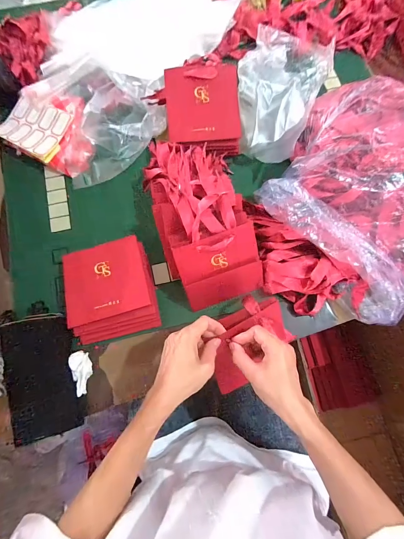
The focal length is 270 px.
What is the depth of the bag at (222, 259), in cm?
45.6
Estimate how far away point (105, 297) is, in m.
0.458
